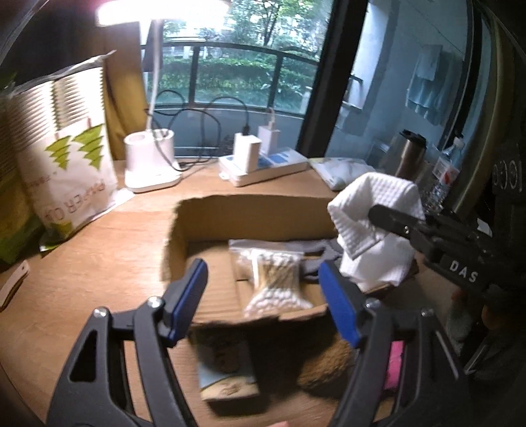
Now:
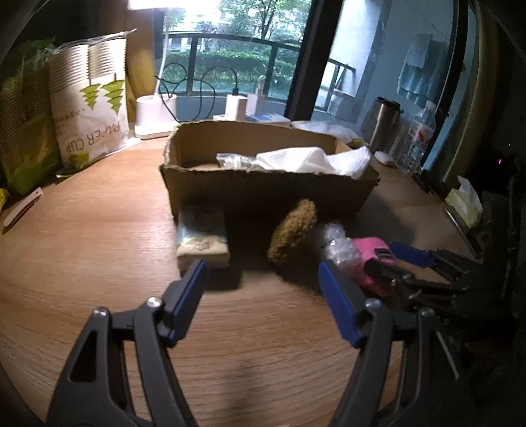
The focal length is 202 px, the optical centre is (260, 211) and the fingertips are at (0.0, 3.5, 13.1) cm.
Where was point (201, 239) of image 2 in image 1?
[227, 382]
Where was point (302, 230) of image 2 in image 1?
[338, 370]
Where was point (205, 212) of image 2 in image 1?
[226, 346]
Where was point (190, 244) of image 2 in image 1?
[216, 389]
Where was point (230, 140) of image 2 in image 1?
[244, 219]
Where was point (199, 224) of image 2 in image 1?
[222, 363]
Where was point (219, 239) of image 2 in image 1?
[247, 381]
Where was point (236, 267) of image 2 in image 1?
[264, 395]
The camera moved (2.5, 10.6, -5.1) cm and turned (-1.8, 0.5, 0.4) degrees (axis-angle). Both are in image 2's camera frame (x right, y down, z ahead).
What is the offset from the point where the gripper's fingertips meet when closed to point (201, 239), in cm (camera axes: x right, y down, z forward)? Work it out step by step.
In image 1: (227, 382)
Lens distortion: too large to triangulate
Depth by eye ≈ 16.8 cm
Right of the camera ≈ -5.1 cm
Down from the camera ≈ 2.4 cm
Offset = (right, down, depth) - fingertips = (-5.1, 2.4, 16.8) - (0.0, 3.5, 13.1) = (-5.1, -1.1, 3.7) cm
Between the fingers? no
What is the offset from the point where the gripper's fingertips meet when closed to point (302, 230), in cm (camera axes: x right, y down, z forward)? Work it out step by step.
In image 1: (338, 370)
Lens distortion: too large to triangulate
Depth by eye ≈ 17.3 cm
Right of the camera = (x - centre x) · depth / focal length = (302 - 260) · 17.3 / 202 = 3.6 cm
Down from the camera = (y - centre y) · depth / focal length = (230 - 211) · 17.3 / 202 = 1.6 cm
Offset = (right, down, depth) - fingertips = (3.6, 1.6, 17.3) - (0.0, 3.5, 13.1) = (3.6, -1.9, 4.2) cm
Between the fingers? no
